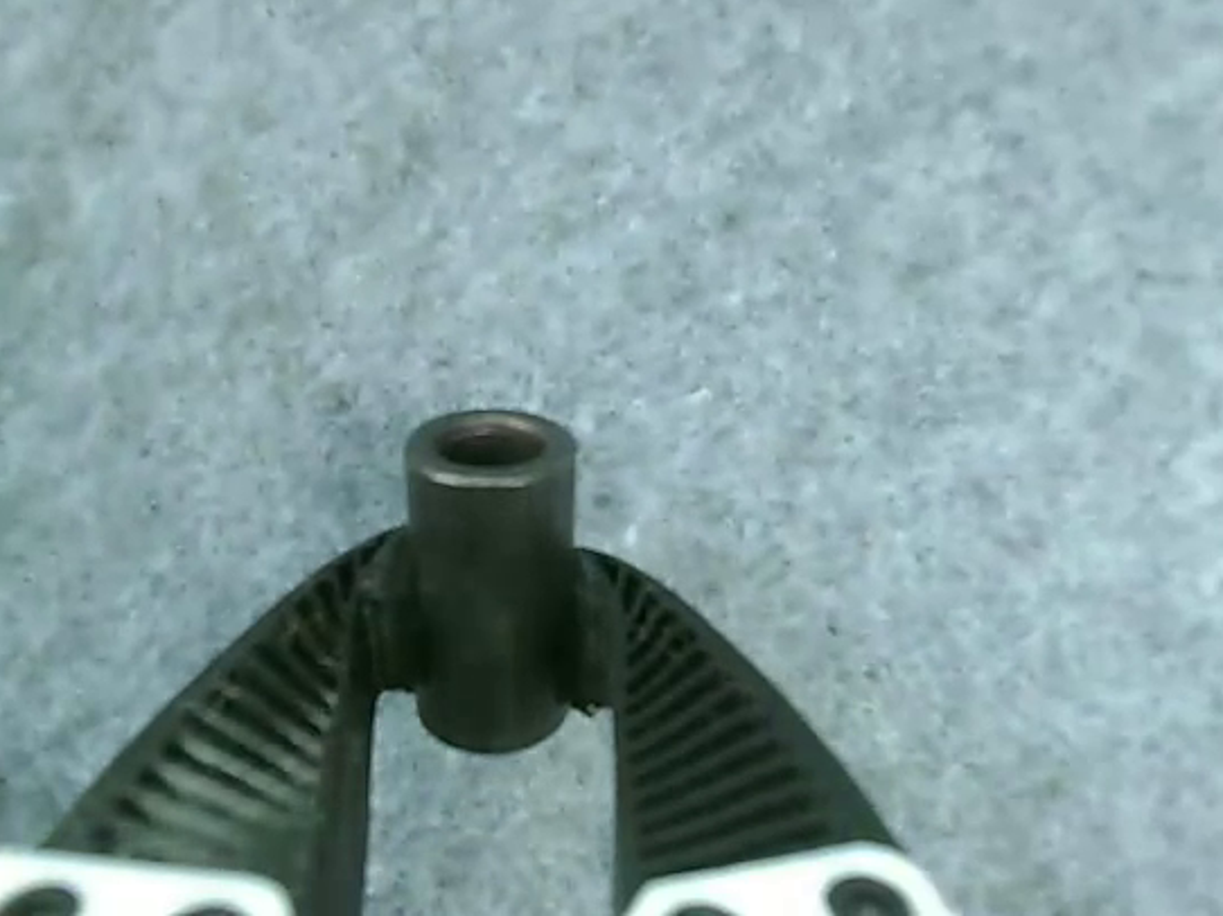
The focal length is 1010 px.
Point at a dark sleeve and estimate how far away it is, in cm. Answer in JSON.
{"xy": [490, 533], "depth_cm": 10.4}
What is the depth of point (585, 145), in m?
0.141
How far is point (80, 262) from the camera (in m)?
0.151
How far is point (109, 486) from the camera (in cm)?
15.1
